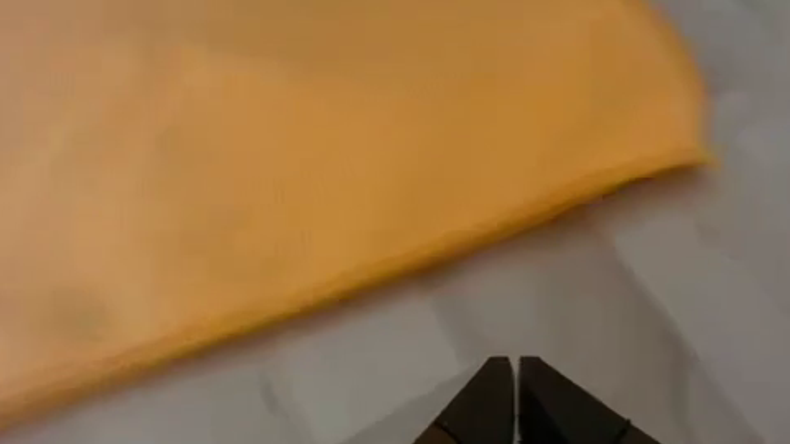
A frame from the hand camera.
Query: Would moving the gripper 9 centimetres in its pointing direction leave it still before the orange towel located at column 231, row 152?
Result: No
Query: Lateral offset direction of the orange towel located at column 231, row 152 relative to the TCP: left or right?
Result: left
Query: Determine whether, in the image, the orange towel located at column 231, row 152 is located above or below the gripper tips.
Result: Above
